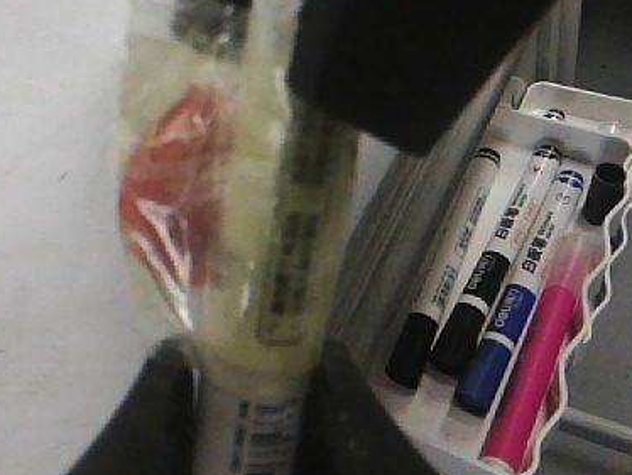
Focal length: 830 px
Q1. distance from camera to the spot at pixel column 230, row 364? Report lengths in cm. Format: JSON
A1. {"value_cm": 10.1}

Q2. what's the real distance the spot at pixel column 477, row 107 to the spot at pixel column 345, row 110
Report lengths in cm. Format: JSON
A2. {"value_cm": 18.0}

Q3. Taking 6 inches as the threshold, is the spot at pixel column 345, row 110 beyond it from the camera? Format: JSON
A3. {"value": false}

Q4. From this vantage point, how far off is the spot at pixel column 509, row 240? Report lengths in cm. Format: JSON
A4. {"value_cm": 42.2}

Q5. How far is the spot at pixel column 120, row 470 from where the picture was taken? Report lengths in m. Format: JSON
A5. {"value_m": 0.081}

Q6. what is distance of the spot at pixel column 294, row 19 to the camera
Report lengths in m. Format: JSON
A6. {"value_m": 0.085}

